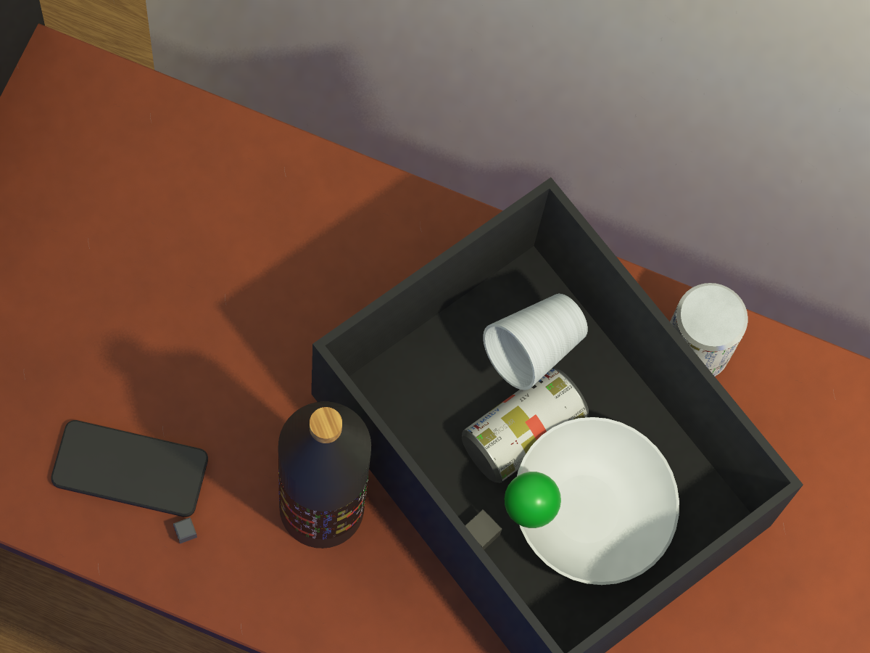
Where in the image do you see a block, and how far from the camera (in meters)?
(483,529), 2.462 meters

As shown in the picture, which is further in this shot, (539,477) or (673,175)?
(673,175)

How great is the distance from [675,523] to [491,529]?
188mm

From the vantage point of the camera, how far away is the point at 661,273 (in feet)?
10.851

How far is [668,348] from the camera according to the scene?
242.3 cm

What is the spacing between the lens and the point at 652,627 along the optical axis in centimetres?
247.2

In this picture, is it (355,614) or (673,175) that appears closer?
(355,614)

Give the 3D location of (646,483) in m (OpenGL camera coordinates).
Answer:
(0.219, -0.163, -2.498)

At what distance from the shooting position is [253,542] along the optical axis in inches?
97.50

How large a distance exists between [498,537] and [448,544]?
0.109 meters

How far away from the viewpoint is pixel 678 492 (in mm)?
2516

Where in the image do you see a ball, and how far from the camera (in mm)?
[532, 500], 2382 mm

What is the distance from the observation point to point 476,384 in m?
2.541

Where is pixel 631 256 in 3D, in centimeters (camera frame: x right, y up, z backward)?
(26.9, 9.6, -329.5)

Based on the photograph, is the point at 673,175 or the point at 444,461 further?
the point at 673,175

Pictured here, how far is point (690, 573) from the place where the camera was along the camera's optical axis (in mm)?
2346

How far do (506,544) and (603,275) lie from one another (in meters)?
0.296

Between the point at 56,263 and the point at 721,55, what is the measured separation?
2.510 ft

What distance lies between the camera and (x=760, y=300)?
10.687 feet
